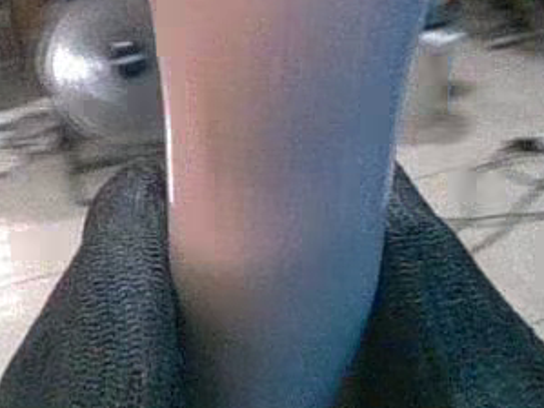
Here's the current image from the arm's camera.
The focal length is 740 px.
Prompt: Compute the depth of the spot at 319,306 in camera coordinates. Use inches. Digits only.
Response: 2.7

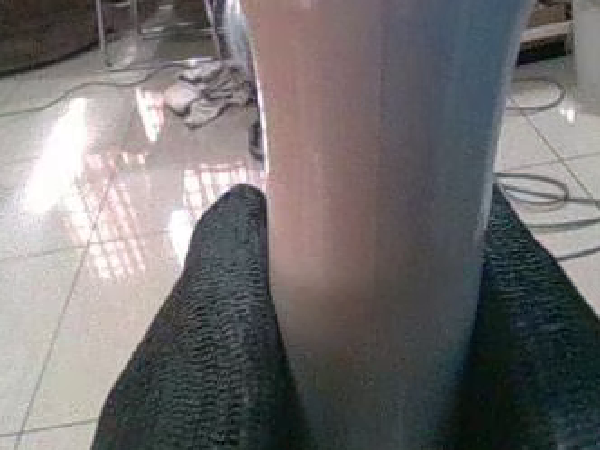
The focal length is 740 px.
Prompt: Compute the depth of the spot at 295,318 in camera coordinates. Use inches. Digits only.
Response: 2.6

